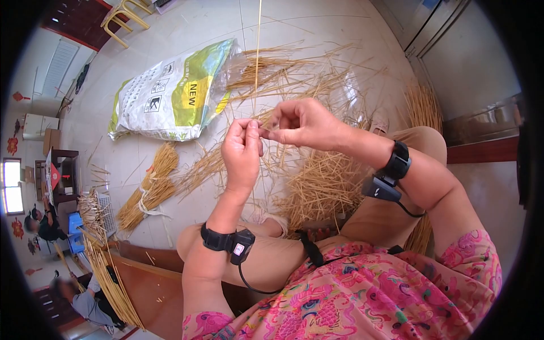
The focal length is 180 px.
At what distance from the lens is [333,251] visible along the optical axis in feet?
1.16

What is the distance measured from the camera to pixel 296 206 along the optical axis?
2.129 feet

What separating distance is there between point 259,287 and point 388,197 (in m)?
0.39

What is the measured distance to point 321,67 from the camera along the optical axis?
0.69 m

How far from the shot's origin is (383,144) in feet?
0.68

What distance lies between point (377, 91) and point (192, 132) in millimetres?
870

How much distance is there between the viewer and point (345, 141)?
0.22m

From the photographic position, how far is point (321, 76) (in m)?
0.69

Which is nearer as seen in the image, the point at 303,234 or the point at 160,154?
the point at 303,234

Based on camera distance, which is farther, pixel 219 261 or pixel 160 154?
pixel 160 154

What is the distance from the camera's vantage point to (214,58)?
66.7cm

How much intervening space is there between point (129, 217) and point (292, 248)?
997 mm

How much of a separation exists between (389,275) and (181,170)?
2.921 ft

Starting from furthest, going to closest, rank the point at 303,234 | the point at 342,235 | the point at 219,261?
the point at 303,234, the point at 342,235, the point at 219,261

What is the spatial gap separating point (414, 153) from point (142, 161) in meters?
1.22

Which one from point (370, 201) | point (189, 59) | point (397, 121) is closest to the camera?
point (370, 201)

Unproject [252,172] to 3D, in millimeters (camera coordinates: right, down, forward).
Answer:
(-21, 11, 275)

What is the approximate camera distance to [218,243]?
27.7cm

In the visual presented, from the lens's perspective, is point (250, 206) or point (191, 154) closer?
point (250, 206)

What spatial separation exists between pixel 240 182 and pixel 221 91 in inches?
23.56

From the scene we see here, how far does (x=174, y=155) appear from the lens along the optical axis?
76.4cm

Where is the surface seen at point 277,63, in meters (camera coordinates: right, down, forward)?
(0.056, -0.477, 0.719)

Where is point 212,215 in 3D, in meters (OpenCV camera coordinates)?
(-0.093, 0.089, 0.288)
